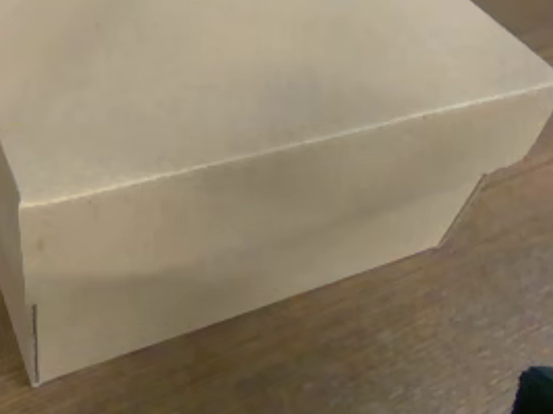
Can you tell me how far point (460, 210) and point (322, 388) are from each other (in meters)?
0.101

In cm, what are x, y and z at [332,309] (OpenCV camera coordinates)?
(2.2, 4.2, 28.7)

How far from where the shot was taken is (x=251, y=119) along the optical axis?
0.195 metres

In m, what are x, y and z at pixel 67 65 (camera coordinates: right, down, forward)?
(-0.063, -0.042, 0.193)

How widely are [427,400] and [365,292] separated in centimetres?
5.0

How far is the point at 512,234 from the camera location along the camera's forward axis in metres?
0.344

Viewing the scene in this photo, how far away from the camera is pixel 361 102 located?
0.213 meters

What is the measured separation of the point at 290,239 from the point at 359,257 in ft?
0.180

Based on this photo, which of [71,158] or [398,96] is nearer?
[71,158]

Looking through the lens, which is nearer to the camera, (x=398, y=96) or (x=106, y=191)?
(x=106, y=191)

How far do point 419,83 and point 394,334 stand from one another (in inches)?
4.32

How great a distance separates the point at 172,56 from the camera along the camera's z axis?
0.677 feet

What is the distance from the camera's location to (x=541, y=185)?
14.79 inches

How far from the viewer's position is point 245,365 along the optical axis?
0.259 metres

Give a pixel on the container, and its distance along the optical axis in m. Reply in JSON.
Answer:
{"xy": [233, 102], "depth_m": 0.198}

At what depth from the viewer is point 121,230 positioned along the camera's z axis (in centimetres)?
18.2

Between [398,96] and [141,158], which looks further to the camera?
[398,96]

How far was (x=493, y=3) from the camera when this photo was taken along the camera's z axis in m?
0.506
